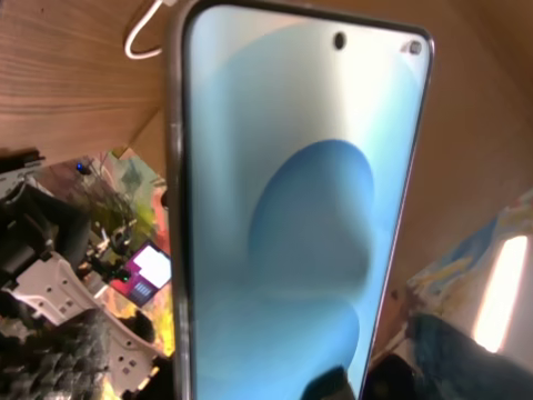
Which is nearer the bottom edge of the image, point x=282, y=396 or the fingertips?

Point x=282, y=396.

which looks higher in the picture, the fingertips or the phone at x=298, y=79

The phone at x=298, y=79.

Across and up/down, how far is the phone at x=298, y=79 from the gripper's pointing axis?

Right: 0.8 centimeters; up: 6.2 centimeters.

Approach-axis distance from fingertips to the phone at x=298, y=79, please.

Approximately 0.7 centimeters.

